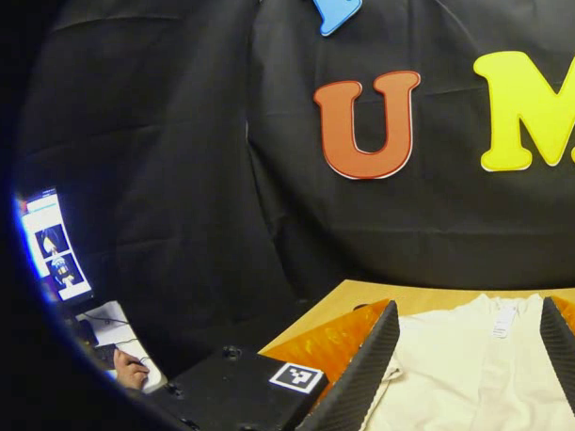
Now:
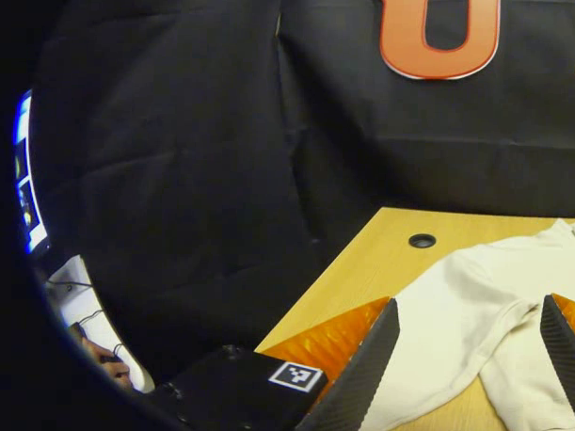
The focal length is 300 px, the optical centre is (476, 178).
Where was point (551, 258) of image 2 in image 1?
[456, 332]
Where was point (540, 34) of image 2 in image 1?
[448, 127]
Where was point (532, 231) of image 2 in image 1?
[452, 306]
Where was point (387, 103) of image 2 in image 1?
[335, 198]
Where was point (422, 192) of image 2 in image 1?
[373, 269]
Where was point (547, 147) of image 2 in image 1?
[466, 231]
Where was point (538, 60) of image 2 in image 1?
[449, 154]
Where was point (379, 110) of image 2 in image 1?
[331, 204]
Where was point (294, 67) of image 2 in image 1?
[265, 166]
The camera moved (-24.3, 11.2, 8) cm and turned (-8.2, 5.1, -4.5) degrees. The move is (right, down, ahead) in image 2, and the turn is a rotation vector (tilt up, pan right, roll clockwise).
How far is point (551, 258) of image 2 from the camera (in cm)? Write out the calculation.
Same point in image 1: (456, 332)
Lens distortion: too large to triangulate
Estimated depth ≈ 49.1 cm
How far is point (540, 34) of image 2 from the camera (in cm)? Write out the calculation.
Same point in image 1: (448, 127)
Lens distortion: too large to triangulate
Estimated depth ≈ 55.1 cm
